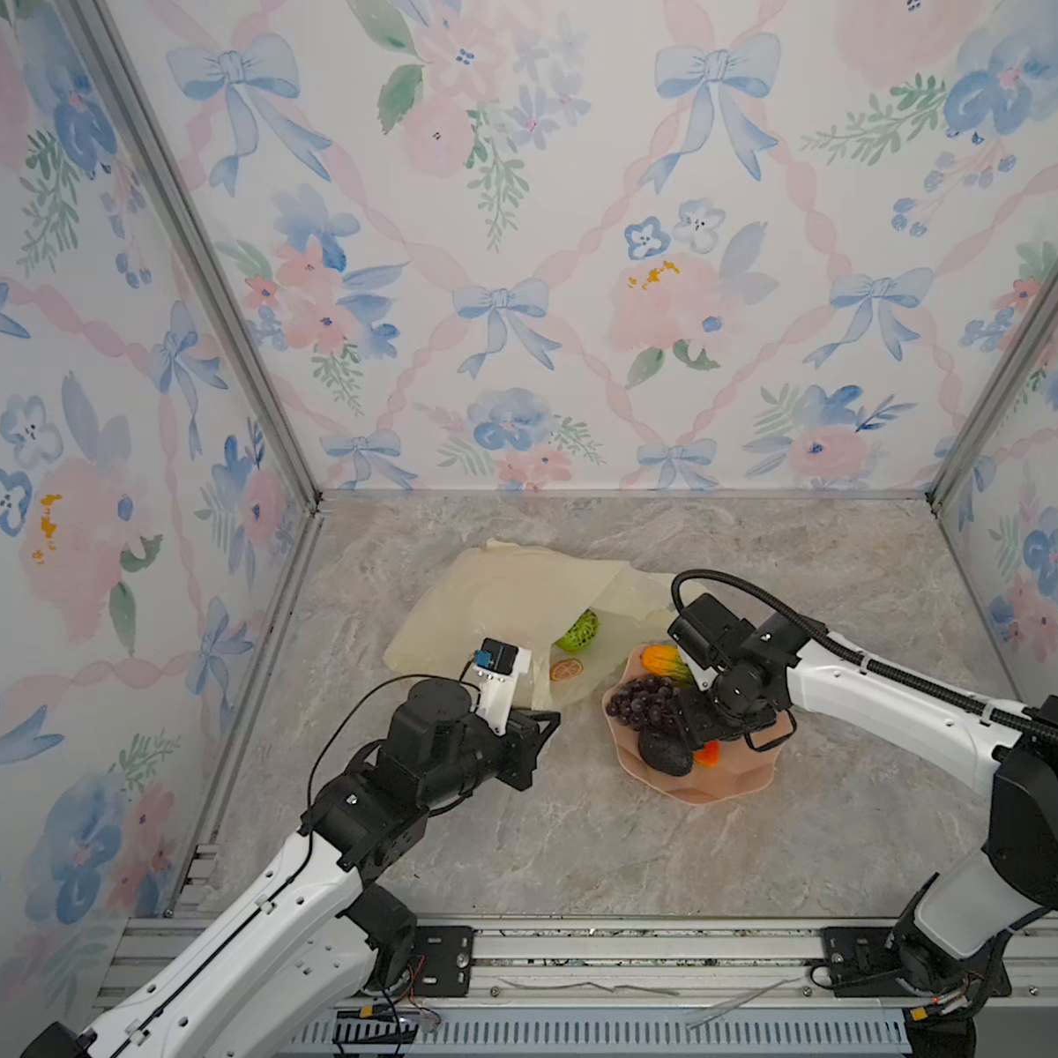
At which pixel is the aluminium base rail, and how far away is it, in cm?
(773, 987), 74.4 cm
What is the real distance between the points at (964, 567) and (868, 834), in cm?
59.0
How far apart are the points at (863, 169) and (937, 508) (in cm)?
66.4
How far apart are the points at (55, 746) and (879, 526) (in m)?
1.224
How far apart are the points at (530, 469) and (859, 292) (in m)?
0.622
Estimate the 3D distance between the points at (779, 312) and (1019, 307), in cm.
36.5
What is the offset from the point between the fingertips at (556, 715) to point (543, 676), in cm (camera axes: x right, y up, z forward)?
-1.6, 4.4, 0.6
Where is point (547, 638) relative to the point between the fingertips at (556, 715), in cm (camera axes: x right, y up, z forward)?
-1.4, 8.4, 4.0
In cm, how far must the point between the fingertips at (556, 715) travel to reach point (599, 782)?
18.8
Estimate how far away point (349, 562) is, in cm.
114.4
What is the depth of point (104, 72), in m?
0.734
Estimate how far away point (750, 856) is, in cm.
83.8
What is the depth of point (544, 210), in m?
0.903
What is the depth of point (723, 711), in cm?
73.1
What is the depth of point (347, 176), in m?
0.860
